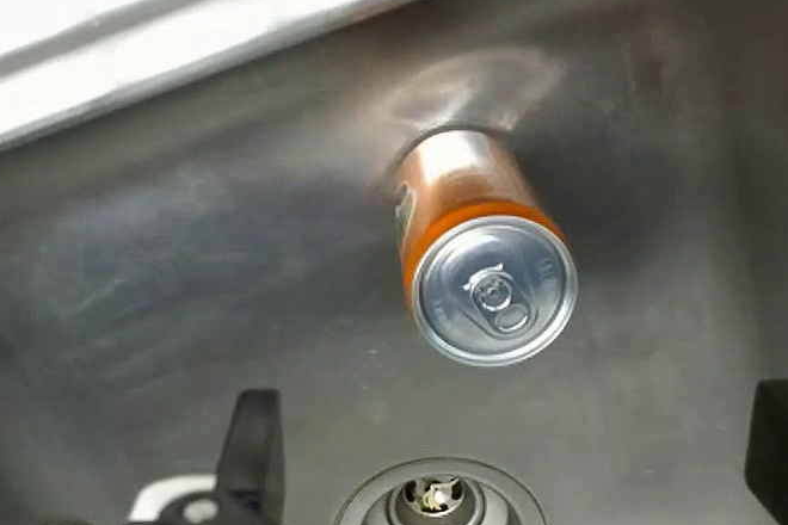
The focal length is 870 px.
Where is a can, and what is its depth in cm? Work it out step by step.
Position in the image: (490, 271)
Endpoints: (404, 284), (545, 213)
Size in the image = sqrt((545 - 404)**2 + (284 - 213)**2) = 158 px
Real size ~ 5.0 cm
Distance from the camera = focal length * real size / size in the image = 870 * 5.0 / 158 = 27.5 cm
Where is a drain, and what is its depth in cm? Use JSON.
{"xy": [442, 518], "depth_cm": 50.0}
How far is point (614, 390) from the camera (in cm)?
42.1
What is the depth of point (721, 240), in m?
0.370
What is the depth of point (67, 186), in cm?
36.8
